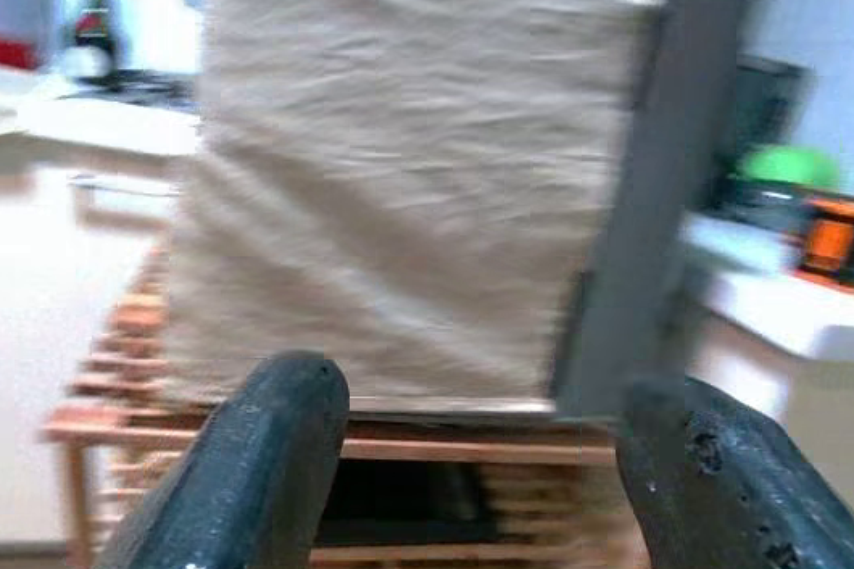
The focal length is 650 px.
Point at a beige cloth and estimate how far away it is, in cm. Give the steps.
Location: (403, 171)
Endpoints: (189, 174), (616, 174)
Size in the image = 616 - 189 = 427 px
Actual size ≈ 30.6 cm
Depth = focal length * actual size / size in the image = 650 * 30.6 / 427 = 46.6 cm
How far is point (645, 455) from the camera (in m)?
0.092
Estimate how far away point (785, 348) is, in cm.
57.2
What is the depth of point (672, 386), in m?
0.087
